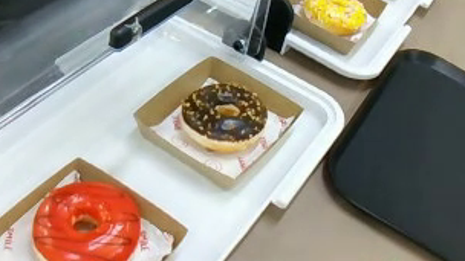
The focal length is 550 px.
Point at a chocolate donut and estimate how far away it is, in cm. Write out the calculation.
Location: (225, 115)
Edge pixels: (182, 118), (266, 118)
Apparent size = 266 − 182 = 84 px
Physical size ≈ 9.0 cm
Distance = focal length × physical size / apparent size = 550 × 9.0 / 84 = 58.9 cm
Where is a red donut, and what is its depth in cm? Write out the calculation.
Location: (86, 222)
Edge pixels: (32, 230), (139, 230)
Apparent size = 139 − 32 = 107 px
Physical size ≈ 9.1 cm
Distance = focal length × physical size / apparent size = 550 × 9.1 / 107 = 46.8 cm
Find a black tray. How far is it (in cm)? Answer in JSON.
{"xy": [439, 156], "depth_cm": 62.5}
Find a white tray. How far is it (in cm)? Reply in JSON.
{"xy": [86, 121], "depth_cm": 59.3}
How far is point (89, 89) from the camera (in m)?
0.629
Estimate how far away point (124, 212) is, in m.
0.472
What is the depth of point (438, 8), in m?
0.881
